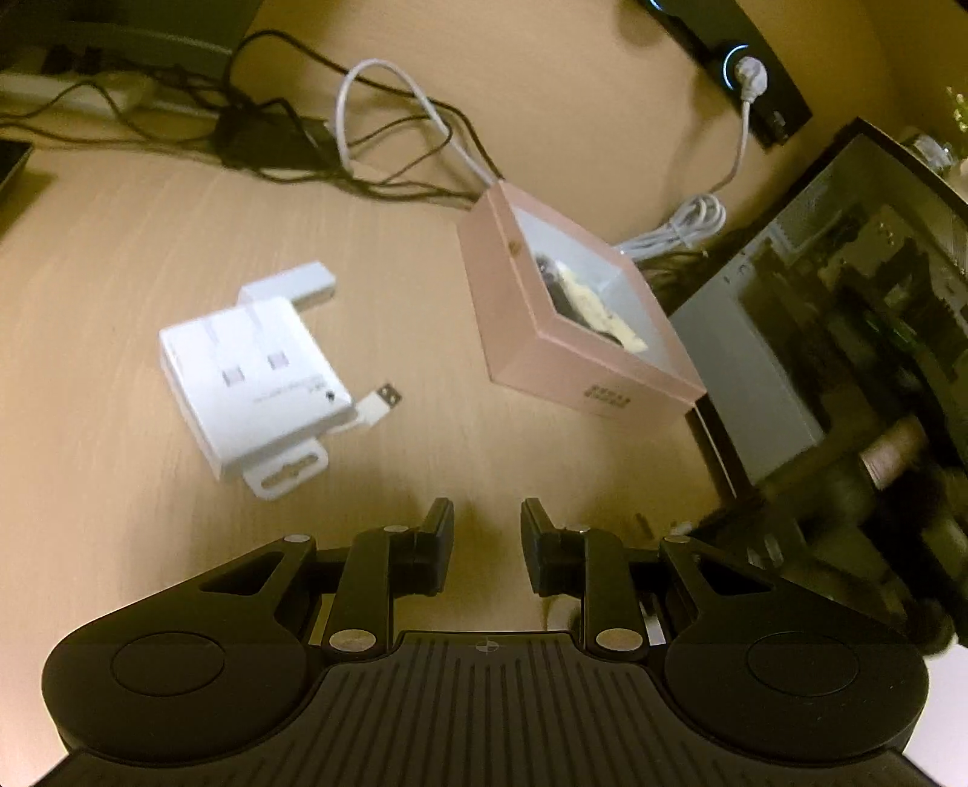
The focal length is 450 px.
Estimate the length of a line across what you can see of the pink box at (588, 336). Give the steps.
Actual span: about 24.5 cm
Opposite edges: (462, 255), (693, 404)
Apparent span = sqrt((693 - 462)^2 + (404 - 255)^2) = 275 px
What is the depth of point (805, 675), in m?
0.044
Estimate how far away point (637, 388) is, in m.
0.345
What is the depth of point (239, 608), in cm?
6.2
